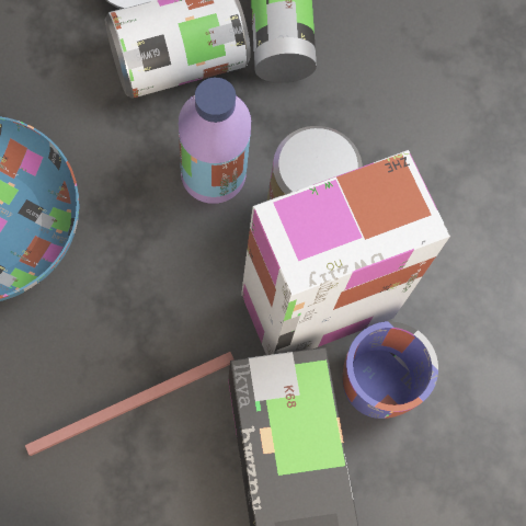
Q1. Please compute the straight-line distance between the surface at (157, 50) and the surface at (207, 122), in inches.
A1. 5

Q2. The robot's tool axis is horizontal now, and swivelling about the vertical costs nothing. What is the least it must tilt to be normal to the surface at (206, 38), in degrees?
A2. 53

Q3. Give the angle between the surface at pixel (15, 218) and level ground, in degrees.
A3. 0

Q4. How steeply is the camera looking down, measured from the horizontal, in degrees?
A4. 72

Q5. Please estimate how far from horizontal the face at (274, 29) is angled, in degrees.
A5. 23

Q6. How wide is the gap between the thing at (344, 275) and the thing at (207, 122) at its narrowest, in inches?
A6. 3

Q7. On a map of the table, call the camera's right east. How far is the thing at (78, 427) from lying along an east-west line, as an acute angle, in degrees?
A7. 26

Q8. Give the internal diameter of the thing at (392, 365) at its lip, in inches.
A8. 2

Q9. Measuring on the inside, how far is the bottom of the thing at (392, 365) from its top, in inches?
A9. 2

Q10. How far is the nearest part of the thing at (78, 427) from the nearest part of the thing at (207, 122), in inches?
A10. 5

